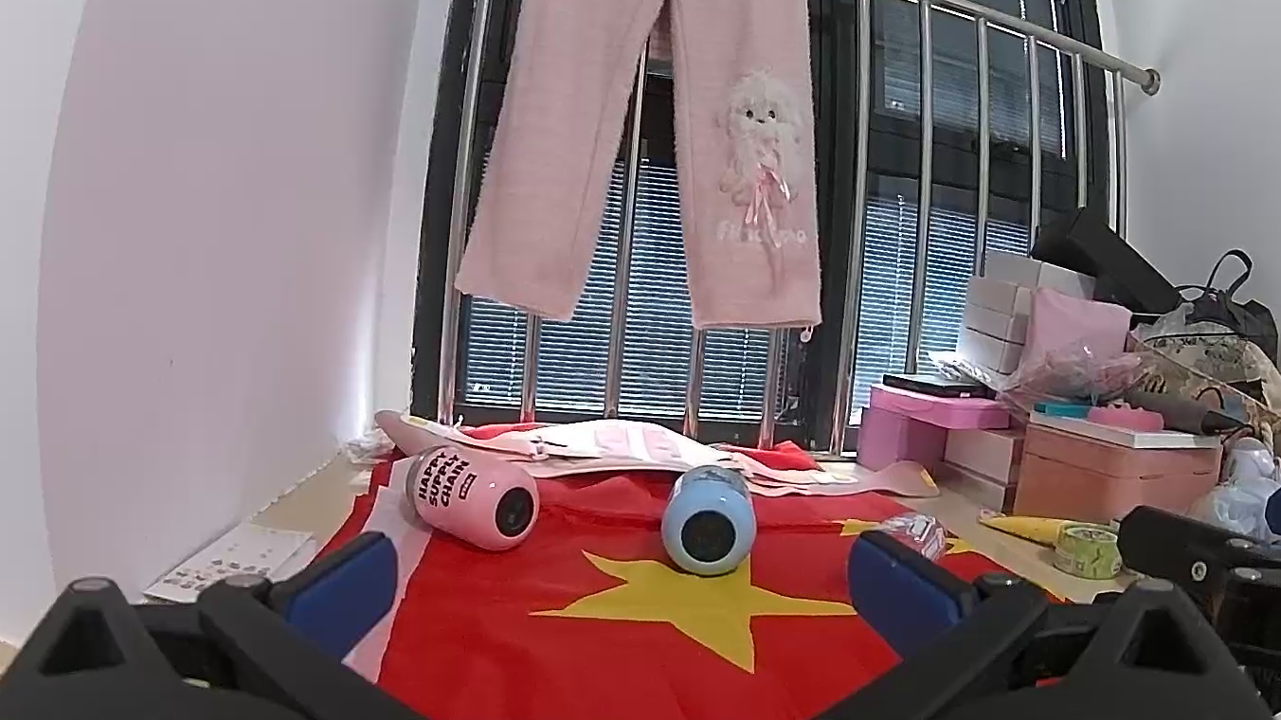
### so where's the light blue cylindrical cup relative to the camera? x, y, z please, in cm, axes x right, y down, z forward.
[6.9, 12.7, 58.5]

